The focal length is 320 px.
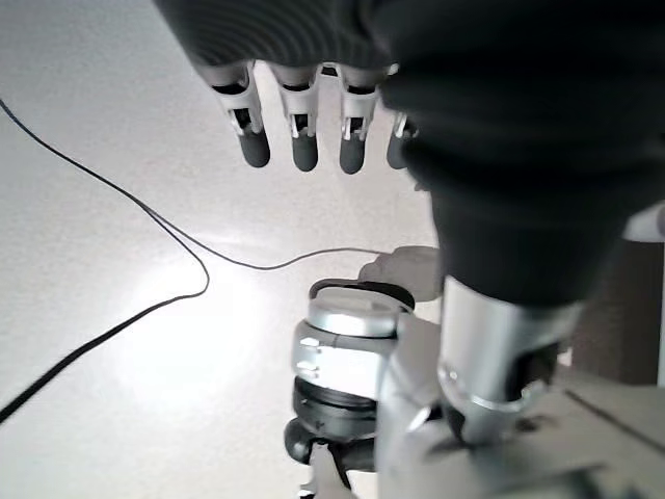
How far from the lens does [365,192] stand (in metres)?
0.672

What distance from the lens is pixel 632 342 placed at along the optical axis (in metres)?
0.612

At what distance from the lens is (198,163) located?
65.9 cm

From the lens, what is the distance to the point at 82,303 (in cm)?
64.5

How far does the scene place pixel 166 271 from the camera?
63.4cm

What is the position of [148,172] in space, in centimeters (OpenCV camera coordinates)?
(-35.9, -20.6, 65.6)

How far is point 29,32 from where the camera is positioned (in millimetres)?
685

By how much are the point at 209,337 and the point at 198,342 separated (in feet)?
0.067

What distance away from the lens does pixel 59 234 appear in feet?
2.154

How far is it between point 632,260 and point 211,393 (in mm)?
838

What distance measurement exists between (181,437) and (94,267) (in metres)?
0.371

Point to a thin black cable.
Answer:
(139, 203)

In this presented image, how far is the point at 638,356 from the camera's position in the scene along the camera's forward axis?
1.992ft

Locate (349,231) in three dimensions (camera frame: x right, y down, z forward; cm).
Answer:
(4.9, -8.9, 65.9)

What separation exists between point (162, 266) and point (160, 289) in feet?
0.148
